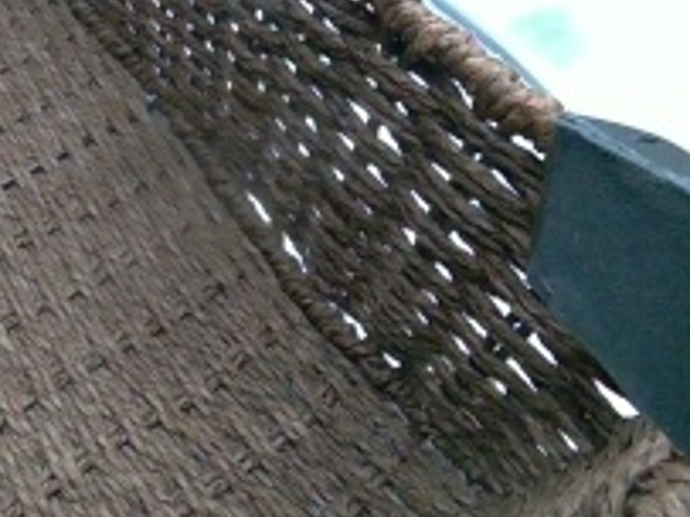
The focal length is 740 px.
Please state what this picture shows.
The picture shows a close view of the inside of a brown woven basket, with light coming through gaps in its side and a dark grey gripper part at the right edge.
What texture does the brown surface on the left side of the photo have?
A tight, woven texture
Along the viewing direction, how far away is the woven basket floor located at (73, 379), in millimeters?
about 214 mm
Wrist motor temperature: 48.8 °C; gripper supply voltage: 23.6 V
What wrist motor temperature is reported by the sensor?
The reported wrist motor temperature is 48.8 °C.
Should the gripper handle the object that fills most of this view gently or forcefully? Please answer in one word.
Gently
